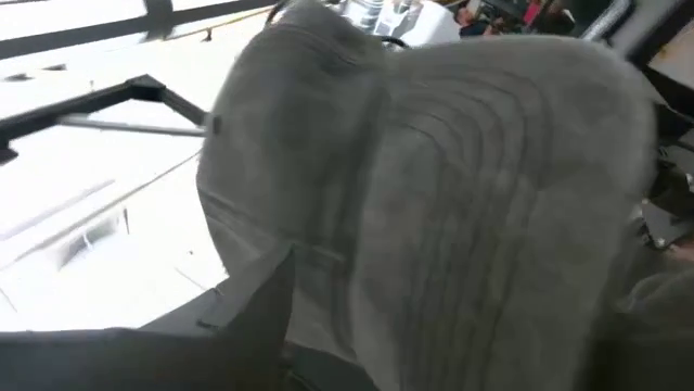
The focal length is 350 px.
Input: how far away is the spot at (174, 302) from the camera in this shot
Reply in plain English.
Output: About 2.84 m.
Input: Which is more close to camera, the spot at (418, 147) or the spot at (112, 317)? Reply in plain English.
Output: The spot at (418, 147) is nearer.
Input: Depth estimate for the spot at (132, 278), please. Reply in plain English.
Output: Looks like 2.82 m.
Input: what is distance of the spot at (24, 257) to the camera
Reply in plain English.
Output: Around 2.12 m.
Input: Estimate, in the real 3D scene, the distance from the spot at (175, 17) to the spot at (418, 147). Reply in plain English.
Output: I'd say 1.63 m.
